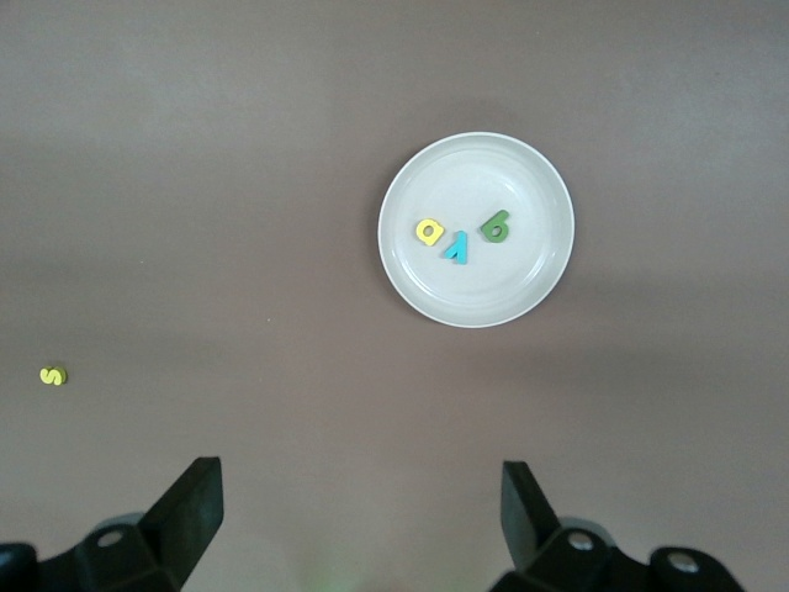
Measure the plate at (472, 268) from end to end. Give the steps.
Actual size ≈ 19.9 cm
Opposite edges: (476, 132), (476, 327)
Size in pixels = 327 - 132 = 195 px
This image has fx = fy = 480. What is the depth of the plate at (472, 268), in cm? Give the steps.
Depth = focal length · actual size / size in pixels = 480 · 19.9 / 195 = 49.0 cm
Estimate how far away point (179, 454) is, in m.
0.583
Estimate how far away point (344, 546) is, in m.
0.610
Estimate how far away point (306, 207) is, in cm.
50.3
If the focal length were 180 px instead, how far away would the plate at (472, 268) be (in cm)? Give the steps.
Depth = focal length · actual size / size in pixels = 180 · 19.9 / 195 = 18.4 cm
